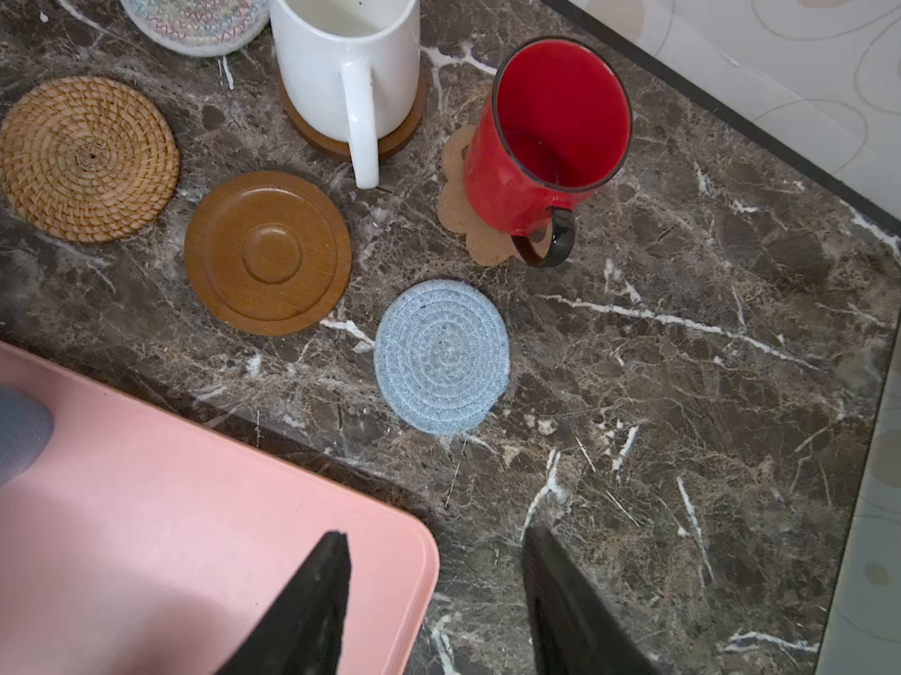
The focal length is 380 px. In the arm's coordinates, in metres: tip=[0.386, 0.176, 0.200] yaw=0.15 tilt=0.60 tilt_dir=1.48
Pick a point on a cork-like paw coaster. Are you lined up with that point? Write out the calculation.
Cork-like paw coaster: pixel (491, 247)
Where the gripper would land if lowered straight down: (392, 438)
Offset right in the image: about 0.075 m
Offset up in the image: about 0.136 m
Image right, in the arm's axes = (cos(yaw), sin(yaw)) = (cos(0.15), sin(0.15)) = (0.989, 0.149)
Image up, in the arm's axes = (-sin(yaw), cos(yaw)) = (-0.149, 0.989)
Move = offset right * image right + offset up * image up = 0.075 * (0.989, 0.149) + 0.136 * (-0.149, 0.989) = (0.054, 0.146) m
Target = tip + move = (0.386, 0.176) + (0.054, 0.146) = (0.440, 0.322) m
Length of the move = sqrt(0.054^2 + 0.146^2) = 0.156 m
Lined up (within 0.02 m)? 0.156 >= 0.02, so no
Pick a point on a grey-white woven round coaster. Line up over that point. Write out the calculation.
Grey-white woven round coaster: pixel (442, 338)
Where the gripper would land if lowered straight down: (392, 438)
Offset right in the image: about 0.037 m
Offset up in the image: about 0.068 m
Image right, in the arm's axes = (cos(yaw), sin(yaw)) = (cos(0.15), sin(0.15)) = (0.989, 0.149)
Image up, in the arm's axes = (-sin(yaw), cos(yaw)) = (-0.149, 0.989)
Move = offset right * image right + offset up * image up = 0.037 * (0.989, 0.149) + 0.068 * (-0.149, 0.989) = (0.026, 0.073) m
Target = tip + move = (0.386, 0.176) + (0.026, 0.073) = (0.412, 0.249) m
Length of the move = sqrt(0.026^2 + 0.073^2) = 0.077 m
Lined up already (within 0.02 m)? 0.077 >= 0.02, so no
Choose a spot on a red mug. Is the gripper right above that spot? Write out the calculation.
Red mug: pixel (547, 151)
Where the gripper would land if lowered straight down: (392, 438)
Offset right in the image: about 0.118 m
Offset up in the image: about 0.207 m
Image right, in the arm's axes = (cos(yaw), sin(yaw)) = (cos(0.15), sin(0.15)) = (0.989, 0.149)
Image up, in the arm's axes = (-sin(yaw), cos(yaw)) = (-0.149, 0.989)
Move = offset right * image right + offset up * image up = 0.118 * (0.989, 0.149) + 0.207 * (-0.149, 0.989) = (0.086, 0.222) m
Target = tip + move = (0.386, 0.176) + (0.086, 0.222) = (0.472, 0.398) m
Length of the move = sqrt(0.086^2 + 0.222^2) = 0.238 m
Lined up (within 0.02 m)? 0.238 >= 0.02, so no
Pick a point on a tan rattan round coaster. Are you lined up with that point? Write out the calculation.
Tan rattan round coaster: pixel (85, 151)
Where the gripper would land if lowered straight down: (392, 438)
Offset right in the image: about -0.207 m
Offset up in the image: about 0.184 m
Image right, in the arm's axes = (cos(yaw), sin(yaw)) = (cos(0.15), sin(0.15)) = (0.989, 0.149)
Image up, in the arm's axes = (-sin(yaw), cos(yaw)) = (-0.149, 0.989)
Move = offset right * image right + offset up * image up = -0.207 * (0.989, 0.149) + 0.184 * (-0.149, 0.989) = (-0.232, 0.151) m
Target = tip + move = (0.386, 0.176) + (-0.232, 0.151) = (0.154, 0.327) m
Length of the move = sqrt((-0.232)^2 + 0.151^2) = 0.277 m
Lined up (within 0.02 m)? 0.277 >= 0.02, so no
